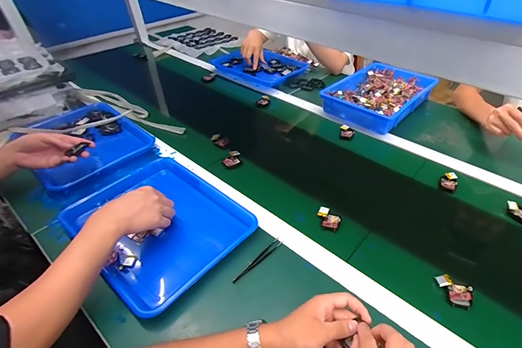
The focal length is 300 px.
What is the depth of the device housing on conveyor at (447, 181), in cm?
70.5
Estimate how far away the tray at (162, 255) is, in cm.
60.8
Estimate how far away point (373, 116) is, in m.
0.969
